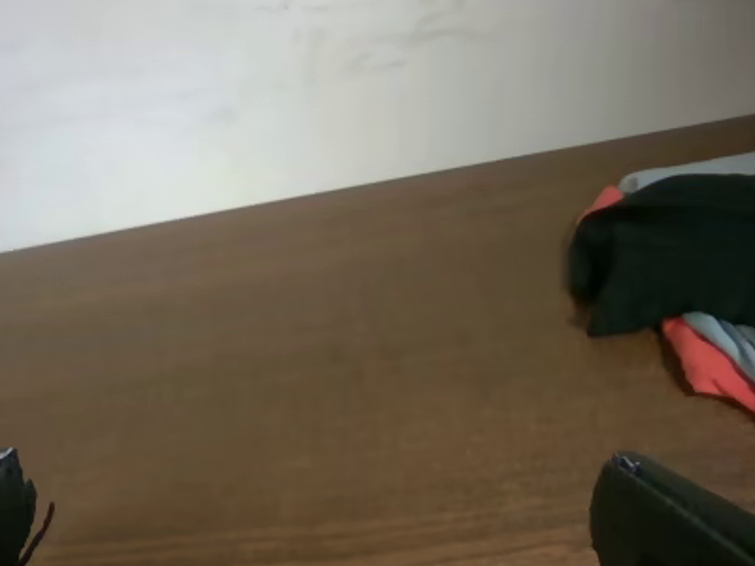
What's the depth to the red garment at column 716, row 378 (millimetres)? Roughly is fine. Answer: ~303 mm
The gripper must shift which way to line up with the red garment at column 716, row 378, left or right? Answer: right
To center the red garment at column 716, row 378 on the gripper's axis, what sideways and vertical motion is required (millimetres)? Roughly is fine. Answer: right by 202 mm / down by 110 mm
